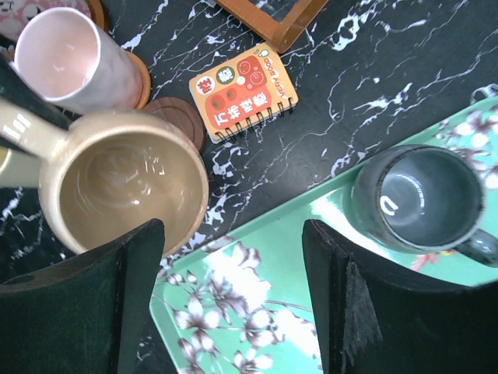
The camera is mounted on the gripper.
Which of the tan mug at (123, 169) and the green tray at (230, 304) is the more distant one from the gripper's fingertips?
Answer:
green tray
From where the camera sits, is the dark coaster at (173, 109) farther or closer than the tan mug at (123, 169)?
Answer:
farther
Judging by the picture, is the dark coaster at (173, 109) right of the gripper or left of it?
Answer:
left
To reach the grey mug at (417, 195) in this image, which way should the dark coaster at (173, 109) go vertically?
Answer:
down
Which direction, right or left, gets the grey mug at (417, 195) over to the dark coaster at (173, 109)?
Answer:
left
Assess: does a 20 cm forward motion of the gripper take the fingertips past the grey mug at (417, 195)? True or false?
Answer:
true
